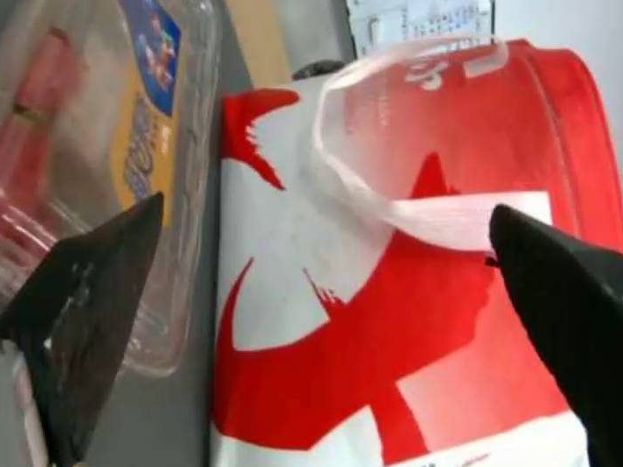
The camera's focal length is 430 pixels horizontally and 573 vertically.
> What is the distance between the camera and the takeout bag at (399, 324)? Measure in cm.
~27.0 centimeters.
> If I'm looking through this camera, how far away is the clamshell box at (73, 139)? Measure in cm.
~19.2 centimeters.
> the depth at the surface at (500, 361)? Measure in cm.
~26.0 centimeters.
